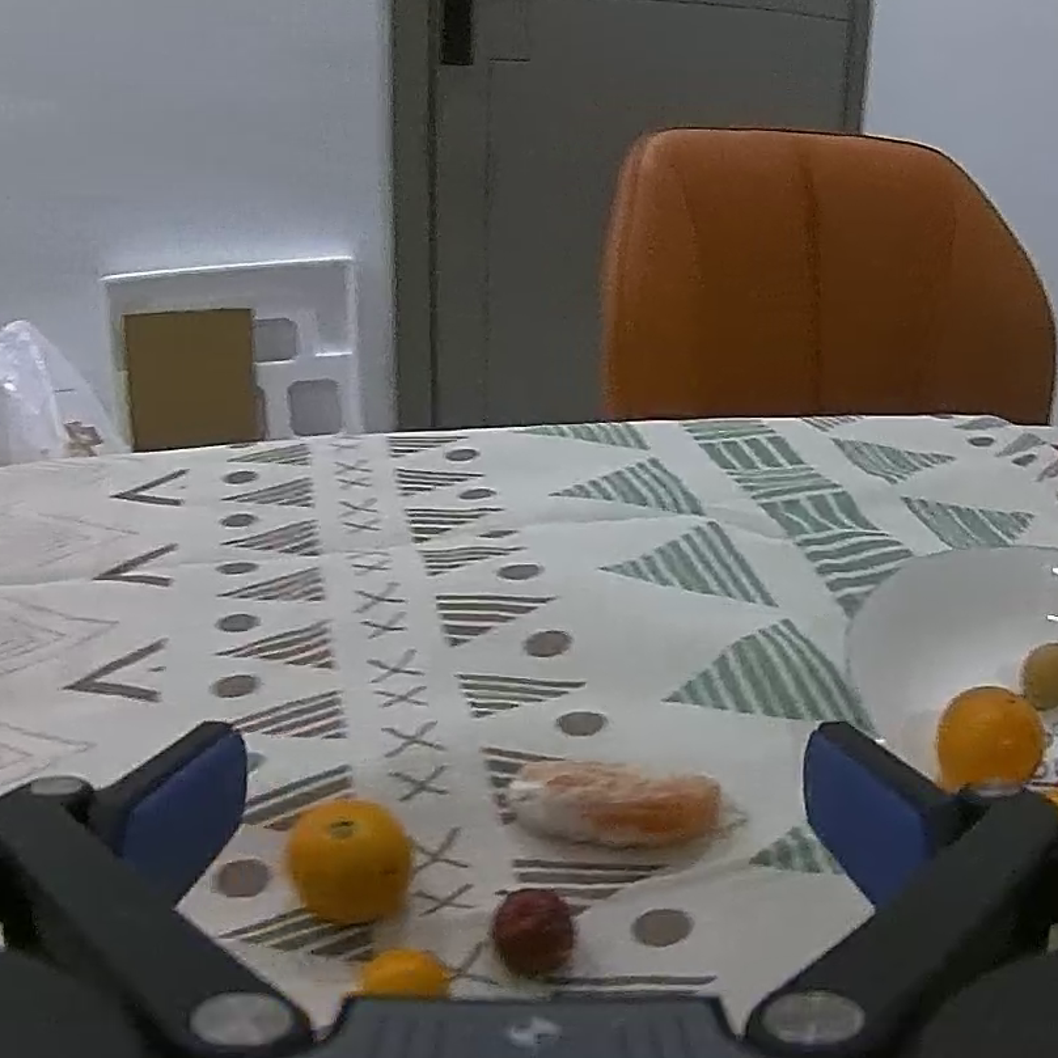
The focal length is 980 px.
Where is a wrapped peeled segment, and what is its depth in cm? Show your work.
Position in the image: (621, 805)
Endpoints: (509, 796), (725, 817)
Apparent span = √((725 - 509)² + (817 - 796)²) = 217 px
Physical span ≈ 7.2 cm
Depth = focal length · physical span / apparent span = 980 · 7.2 / 217 = 32.5 cm
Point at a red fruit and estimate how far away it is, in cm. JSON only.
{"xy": [536, 930], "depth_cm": 25.8}
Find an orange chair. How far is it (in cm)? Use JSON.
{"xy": [824, 286], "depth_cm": 87.3}
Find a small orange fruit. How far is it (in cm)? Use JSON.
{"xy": [407, 976], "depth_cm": 23.8}
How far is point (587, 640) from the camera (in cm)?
39.7
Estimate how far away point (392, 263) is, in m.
1.73
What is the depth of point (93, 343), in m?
1.69
